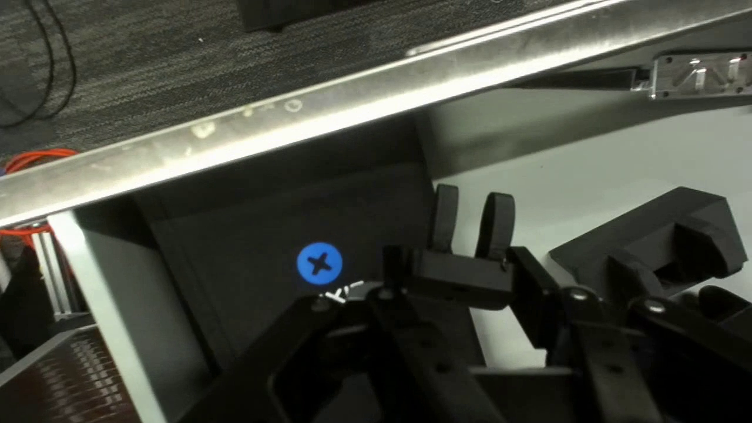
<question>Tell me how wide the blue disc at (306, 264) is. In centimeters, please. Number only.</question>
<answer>2.1</answer>
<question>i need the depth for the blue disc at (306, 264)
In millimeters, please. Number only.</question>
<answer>198</answer>
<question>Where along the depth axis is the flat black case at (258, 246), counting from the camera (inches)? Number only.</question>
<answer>7.7</answer>
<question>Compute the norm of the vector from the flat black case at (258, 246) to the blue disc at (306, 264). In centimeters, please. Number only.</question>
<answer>2.3</answer>
